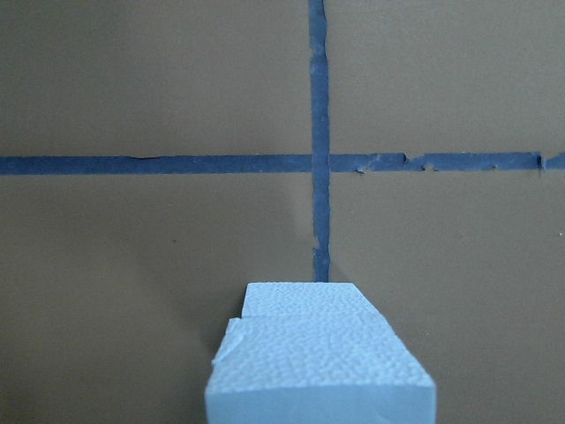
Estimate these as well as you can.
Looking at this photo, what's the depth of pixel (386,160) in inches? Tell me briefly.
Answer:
That's 9.0 inches.
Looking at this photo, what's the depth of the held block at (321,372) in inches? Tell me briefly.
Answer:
That's 4.7 inches.
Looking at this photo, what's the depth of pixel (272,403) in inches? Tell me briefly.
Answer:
That's 4.4 inches.
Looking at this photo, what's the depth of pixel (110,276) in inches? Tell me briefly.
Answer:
That's 8.9 inches.
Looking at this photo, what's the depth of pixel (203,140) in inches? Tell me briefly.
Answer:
That's 8.8 inches.
